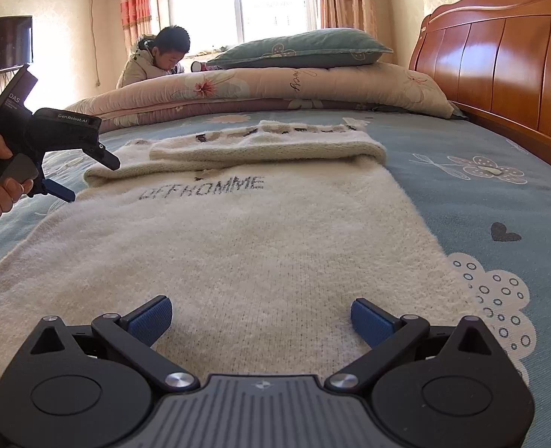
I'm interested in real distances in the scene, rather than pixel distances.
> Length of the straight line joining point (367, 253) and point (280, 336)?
That's roughly 9 centimetres.
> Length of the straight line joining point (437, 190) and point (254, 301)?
That's roughly 27 centimetres.
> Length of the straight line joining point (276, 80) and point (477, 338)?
That's roughly 96 centimetres.
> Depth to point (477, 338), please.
About 7 centimetres from the camera.
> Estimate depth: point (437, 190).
30 centimetres or so.
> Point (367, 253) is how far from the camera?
19 centimetres or so.
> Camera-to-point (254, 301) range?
That's 16 centimetres.
